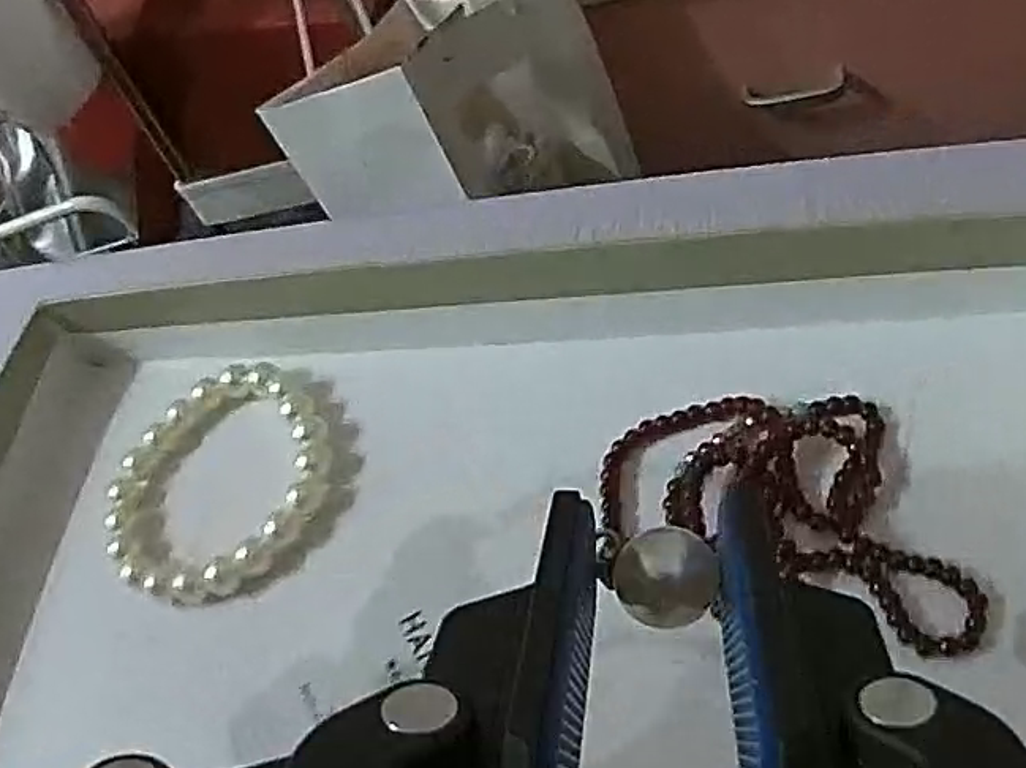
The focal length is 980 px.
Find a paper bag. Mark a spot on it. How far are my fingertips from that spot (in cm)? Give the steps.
Where the fingertips would meet: at (666, 545), depth ≈ 12.9 cm
Paper bag: at (462, 100), depth ≈ 53.3 cm
Ahead = object depth - fingertip depth = 53.3 - 12.9 = 40.4 cm
Right of the fingertips ≈ -11.0 cm
Down from the fingertips ≈ -13.5 cm
Total distance = √(ahead² + right² + down²) = √(40.4² + (-11.0)² + (-13.5)²) = 44.0 cm
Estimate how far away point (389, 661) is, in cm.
19.1
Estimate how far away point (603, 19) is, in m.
0.584
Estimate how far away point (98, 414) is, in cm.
25.9
